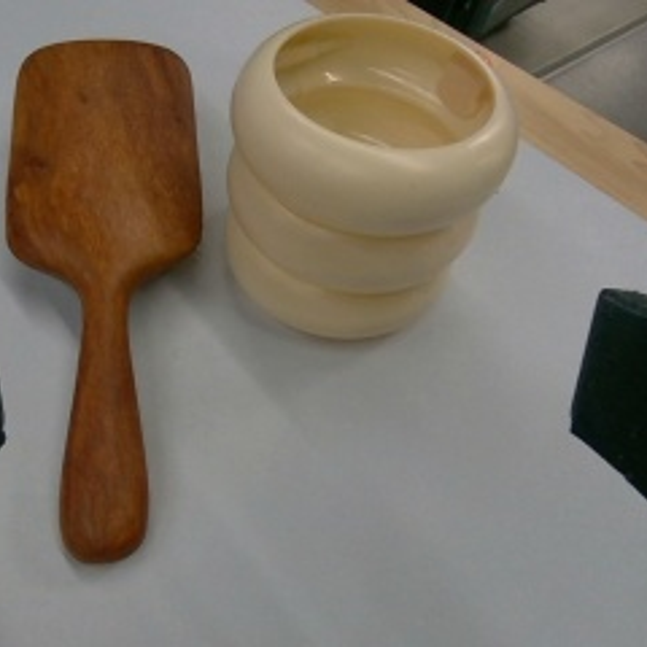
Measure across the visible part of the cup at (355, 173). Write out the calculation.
Actual span ≈ 10.1 cm
Edge pixels: (232, 101), (467, 239)
Apparent span = √((467 - 232)² + (239 - 101)²) = 273 px
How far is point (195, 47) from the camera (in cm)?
37.9
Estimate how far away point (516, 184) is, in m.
0.33
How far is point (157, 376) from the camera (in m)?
0.24
